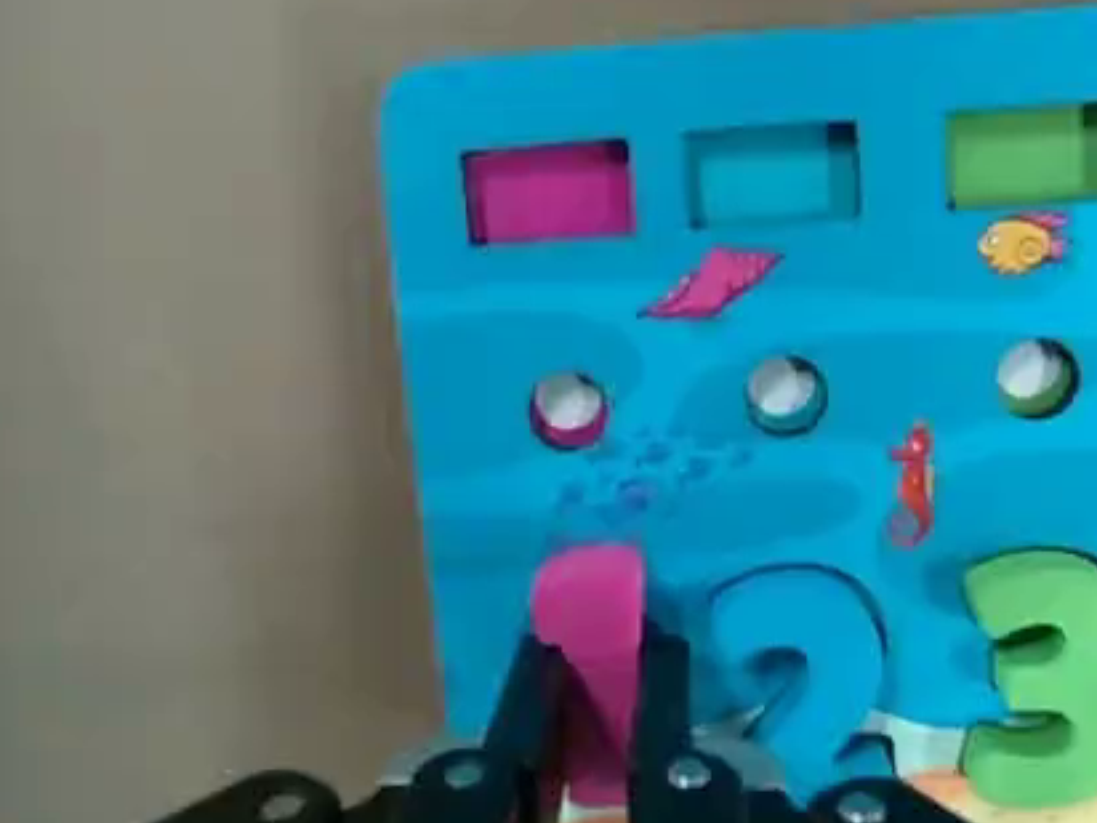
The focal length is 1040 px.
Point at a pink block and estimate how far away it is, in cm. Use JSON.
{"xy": [589, 589], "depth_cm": 16.1}
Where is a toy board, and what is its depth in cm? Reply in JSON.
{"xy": [1026, 371], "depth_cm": 16.7}
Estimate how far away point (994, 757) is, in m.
0.169
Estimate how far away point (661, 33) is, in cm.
16.2
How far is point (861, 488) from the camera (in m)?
0.168
